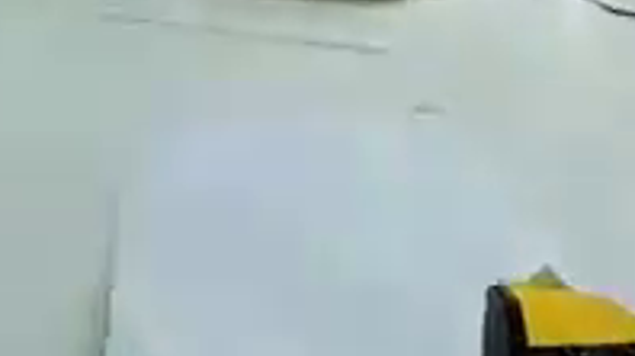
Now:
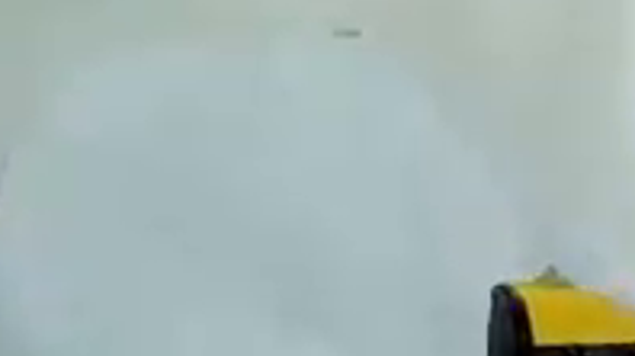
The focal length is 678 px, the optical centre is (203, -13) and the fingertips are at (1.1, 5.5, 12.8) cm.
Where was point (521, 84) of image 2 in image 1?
[588, 163]
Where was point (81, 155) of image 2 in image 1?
[196, 212]
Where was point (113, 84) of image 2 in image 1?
[218, 146]
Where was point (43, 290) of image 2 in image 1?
[174, 337]
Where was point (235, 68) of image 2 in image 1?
[329, 137]
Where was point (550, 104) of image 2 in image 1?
[614, 183]
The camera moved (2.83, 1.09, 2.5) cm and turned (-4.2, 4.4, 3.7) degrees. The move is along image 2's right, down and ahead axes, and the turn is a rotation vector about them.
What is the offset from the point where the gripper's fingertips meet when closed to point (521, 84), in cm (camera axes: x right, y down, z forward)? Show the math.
Same point in image 1: (588, 163)
Lens distortion: too large to triangulate
Depth ≈ 33.7 cm
Right of the camera ≈ 17.3 cm
Down from the camera ≈ 5.3 cm
From the fingertips = (right, down, depth) - fingertips = (17.3, 5.3, 33.7) - (1.1, 5.5, 12.8) = (16.2, -0.2, 20.9) cm
If I closed now, would that point be between the fingertips? no
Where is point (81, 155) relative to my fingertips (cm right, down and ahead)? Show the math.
Same point in image 1: (196, 212)
Lens distortion: small
Without the rotation = (196, 212) rotated by (4.2, -4.4, -3.7) degrees = (157, 160)
Disparity in x = 157 - 81 = 76 px
Pixels from centre = 157 - 203 = -46 px
Depth = (focal length · move right - pixels from centre · move ahead) / disparity = (678 · 2.83 - (-46) · 2.5) / 76 = (1918.74 - (-115)) / 76 = 2033.74 / 76 = 26.8 cm
Right of the camera ≈ -5.0 cm
Down from the camera ≈ 6.9 cm
From the fingertips = (right, down, depth) - fingertips = (-5.0, 6.9, 26.8) - (1.1, 5.5, 12.8) = (-6.1, 1.4, 14.0) cm
If I closed now, would that point be between the fingertips? no
